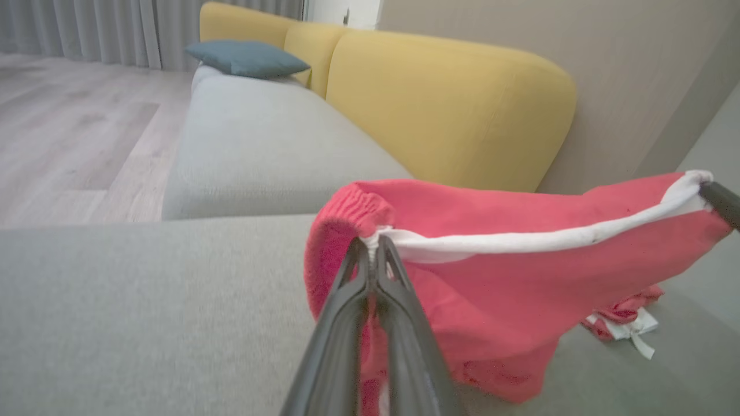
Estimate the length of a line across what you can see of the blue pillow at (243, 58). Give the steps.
Actual size ≈ 57.2 cm
Opposite edges: (192, 56), (304, 62)
Size in the image = sqrt((304 - 192)^2 + (62 - 56)^2) = 112 px
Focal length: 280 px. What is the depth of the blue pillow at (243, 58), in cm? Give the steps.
Depth = focal length * actual size / size in the image = 280 * 57.2 / 112 = 143.0 cm
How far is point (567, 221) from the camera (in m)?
0.148
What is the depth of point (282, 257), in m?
0.321
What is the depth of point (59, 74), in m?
1.970
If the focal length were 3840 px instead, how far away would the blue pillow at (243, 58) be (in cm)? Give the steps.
Depth = focal length * actual size / size in the image = 3840 * 57.2 / 112 = 1961.1 cm
